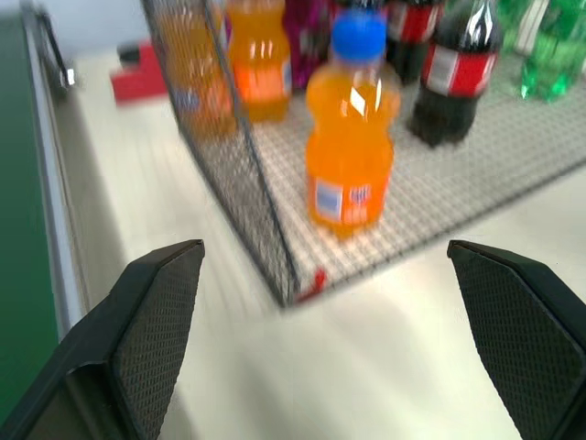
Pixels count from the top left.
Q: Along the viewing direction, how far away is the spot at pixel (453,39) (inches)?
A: 11.9
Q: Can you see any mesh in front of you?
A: Yes, there is mesh.
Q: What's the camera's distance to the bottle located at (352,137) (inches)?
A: 8.8
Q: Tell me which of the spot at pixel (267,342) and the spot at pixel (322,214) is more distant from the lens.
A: spot at pixel (322,214)
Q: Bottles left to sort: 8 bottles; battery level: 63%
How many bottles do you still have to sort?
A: I still have 8 bottles left to sort.
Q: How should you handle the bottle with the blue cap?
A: Grip it gently around its body and keep it upright so that it isn't squeezed or tipped over.
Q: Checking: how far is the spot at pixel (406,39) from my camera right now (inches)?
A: 14.5
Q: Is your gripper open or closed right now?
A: My gripper is open, with its two fingers spread wide apart.
